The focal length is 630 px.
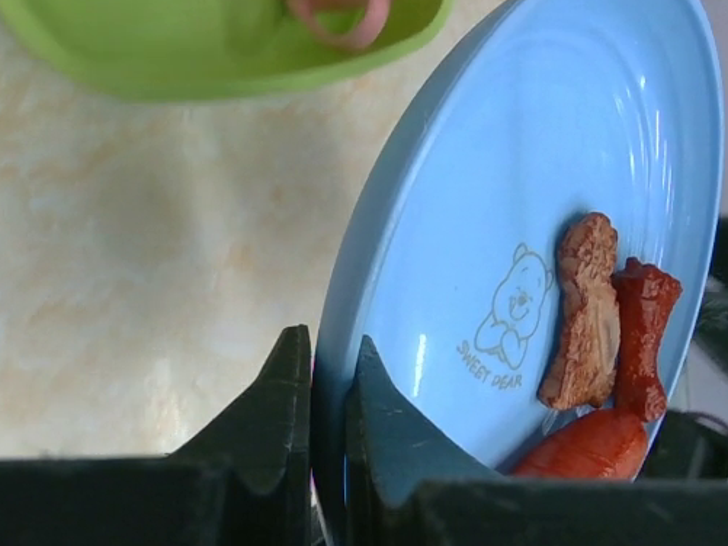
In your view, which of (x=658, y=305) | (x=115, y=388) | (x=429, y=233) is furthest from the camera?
(x=115, y=388)

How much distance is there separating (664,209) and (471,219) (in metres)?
0.104

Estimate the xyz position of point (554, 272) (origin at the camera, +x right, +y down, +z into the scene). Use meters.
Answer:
(0.062, 0.000, 0.210)

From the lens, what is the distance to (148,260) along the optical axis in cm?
34.0

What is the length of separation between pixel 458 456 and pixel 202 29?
337mm

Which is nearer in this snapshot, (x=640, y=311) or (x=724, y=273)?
(x=640, y=311)

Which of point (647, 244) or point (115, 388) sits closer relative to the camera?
point (647, 244)

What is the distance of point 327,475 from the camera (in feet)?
0.371

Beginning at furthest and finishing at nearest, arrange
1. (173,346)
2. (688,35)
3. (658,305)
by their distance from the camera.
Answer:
(173,346) > (658,305) > (688,35)

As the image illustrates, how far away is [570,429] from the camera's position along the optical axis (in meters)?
0.228

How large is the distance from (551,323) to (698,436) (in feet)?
1.218

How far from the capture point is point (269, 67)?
0.379 metres

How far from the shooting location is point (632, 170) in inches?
8.66

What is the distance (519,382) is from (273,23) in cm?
28.3

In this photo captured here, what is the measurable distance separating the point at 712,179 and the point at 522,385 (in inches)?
4.07

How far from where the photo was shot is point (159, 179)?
1.123ft

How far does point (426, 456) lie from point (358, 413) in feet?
0.071

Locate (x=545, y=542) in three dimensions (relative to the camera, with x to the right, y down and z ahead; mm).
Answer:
(9, 14, 32)

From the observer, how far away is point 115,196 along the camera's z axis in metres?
0.326

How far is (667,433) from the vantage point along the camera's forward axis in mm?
513

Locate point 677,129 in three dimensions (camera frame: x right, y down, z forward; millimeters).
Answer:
(106, -49, 218)

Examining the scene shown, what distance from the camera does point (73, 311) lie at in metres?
0.313

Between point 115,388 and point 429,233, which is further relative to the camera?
point 115,388
